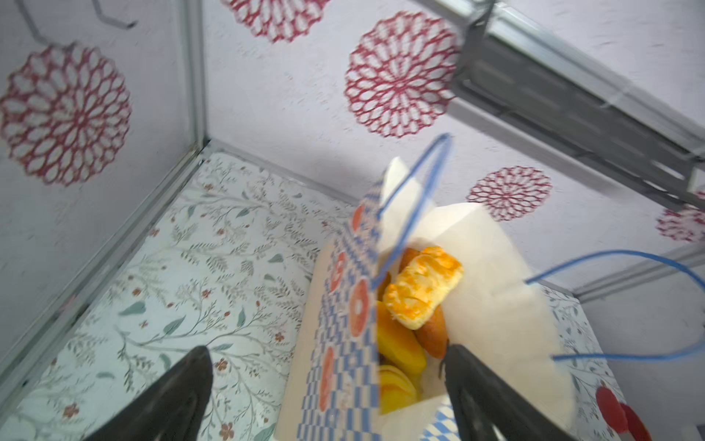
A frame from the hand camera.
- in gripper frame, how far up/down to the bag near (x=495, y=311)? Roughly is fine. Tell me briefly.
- Go 14 centimeters down.
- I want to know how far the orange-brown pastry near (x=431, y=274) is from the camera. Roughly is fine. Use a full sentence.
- The camera's distance to the orange-brown pastry near (x=431, y=274) comes out to 31 centimeters.
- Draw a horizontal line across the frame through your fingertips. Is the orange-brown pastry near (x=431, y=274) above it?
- Yes.
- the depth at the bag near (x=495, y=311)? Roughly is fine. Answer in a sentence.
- Looking through the camera, the bag is about 30 centimeters away.
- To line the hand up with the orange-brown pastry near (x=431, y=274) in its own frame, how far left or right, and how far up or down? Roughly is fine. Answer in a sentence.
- The gripper should go 13 centimeters to the right and 11 centimeters down.
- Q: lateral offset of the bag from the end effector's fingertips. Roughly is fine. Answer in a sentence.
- Compared with the fingertips, the bag sits off to the side by 20 centimeters to the right.
